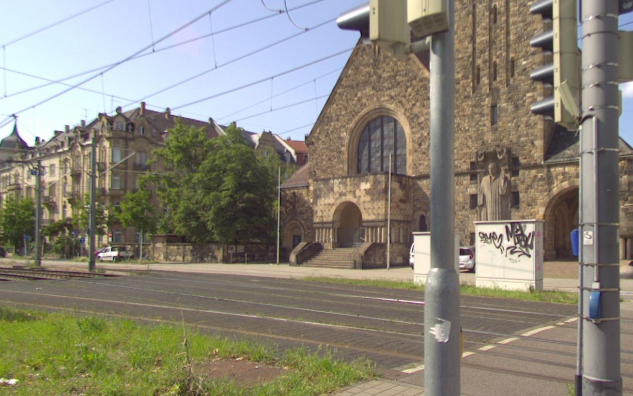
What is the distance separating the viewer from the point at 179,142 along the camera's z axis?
50345 mm

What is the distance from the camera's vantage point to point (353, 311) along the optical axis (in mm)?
11120

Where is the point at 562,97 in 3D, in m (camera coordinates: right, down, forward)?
(1.87, -0.75, 3.80)

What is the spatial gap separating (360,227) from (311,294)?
2750 cm

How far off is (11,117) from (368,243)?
2283cm

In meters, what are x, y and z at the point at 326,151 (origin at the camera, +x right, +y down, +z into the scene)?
(0.96, -4.04, 46.61)

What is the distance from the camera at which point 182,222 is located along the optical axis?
47330 mm

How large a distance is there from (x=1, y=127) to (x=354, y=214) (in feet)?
82.9

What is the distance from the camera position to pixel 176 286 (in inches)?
742

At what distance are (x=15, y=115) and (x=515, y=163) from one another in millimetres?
29306

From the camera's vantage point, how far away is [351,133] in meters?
44.9

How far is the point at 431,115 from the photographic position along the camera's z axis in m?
2.25

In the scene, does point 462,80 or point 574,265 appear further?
point 574,265

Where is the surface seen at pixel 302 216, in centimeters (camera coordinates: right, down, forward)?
(-124, 172, 4822)

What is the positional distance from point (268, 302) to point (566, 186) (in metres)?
25.2

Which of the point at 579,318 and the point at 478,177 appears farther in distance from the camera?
the point at 478,177

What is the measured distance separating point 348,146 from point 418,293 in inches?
1214

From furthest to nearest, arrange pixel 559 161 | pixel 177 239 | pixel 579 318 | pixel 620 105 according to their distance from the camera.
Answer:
1. pixel 177 239
2. pixel 559 161
3. pixel 579 318
4. pixel 620 105

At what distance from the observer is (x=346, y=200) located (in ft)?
130

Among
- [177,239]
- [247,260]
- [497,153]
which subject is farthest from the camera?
[177,239]

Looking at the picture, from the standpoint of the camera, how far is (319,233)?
137 feet

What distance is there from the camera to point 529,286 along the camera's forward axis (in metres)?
14.1

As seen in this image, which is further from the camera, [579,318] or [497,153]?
[497,153]
